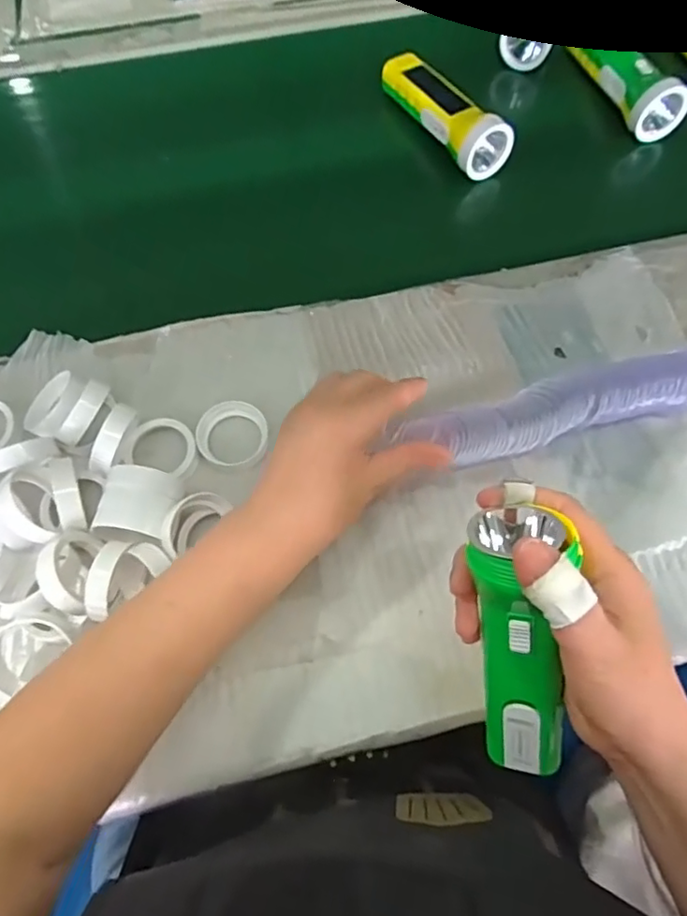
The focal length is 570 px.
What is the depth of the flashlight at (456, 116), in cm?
56.8
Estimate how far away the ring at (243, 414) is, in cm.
43.3
